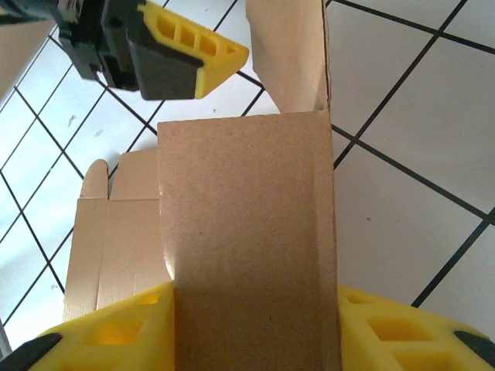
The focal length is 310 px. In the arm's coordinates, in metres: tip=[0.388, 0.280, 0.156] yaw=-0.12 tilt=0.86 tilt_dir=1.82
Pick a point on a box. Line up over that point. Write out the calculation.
Box: pixel (237, 216)
Going straight down, the gripper lands at: (254, 301)
Offset right in the picture ≈ 0.002 m
Offset up in the picture ≈ 0.022 m
Picture right, in the arm's axes = (cos(yaw), sin(yaw)) = (cos(-0.12), sin(-0.12)) = (0.993, -0.120)
Picture up, in the arm's axes = (-sin(yaw), cos(yaw)) = (0.120, 0.993)
Move = offset right · picture right + offset up · picture up = 0.002 · (0.993, -0.120) + 0.022 · (0.120, 0.993) = (0.005, 0.022) m
Goal = tip + move = (0.388, 0.280) + (0.005, 0.022) = (0.393, 0.302) m
Length of the move = √(0.005² + 0.022²) = 0.023 m
Lined up before the move (within 0.02 m)? 0.023 ≥ 0.02, so no
